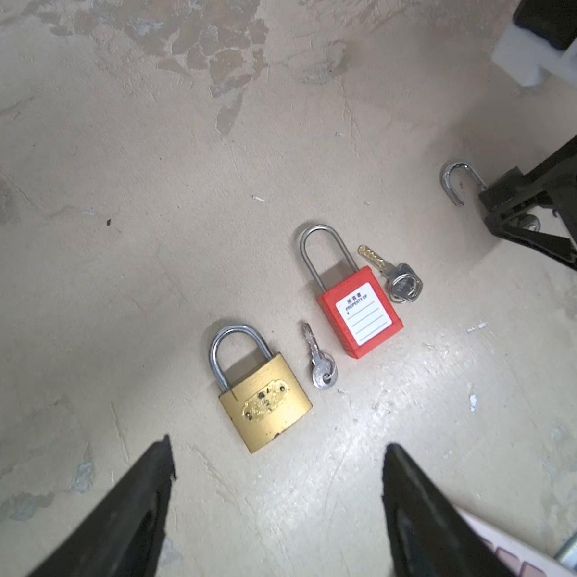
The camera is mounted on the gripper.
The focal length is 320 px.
If the red padlock @ [364, 316] and the brass padlock @ [265, 405] traded places, would the brass padlock @ [265, 405] end up to the right or left of the red padlock @ [364, 316]?
right
When passing the red padlock @ [364, 316] over to the brass padlock @ [265, 405], does the object travel leftward in the photo?
yes
Trimming the image from the bottom edge upward, which of the brass padlock @ [265, 405] or the red padlock @ [364, 316] stays visible longer?
the red padlock
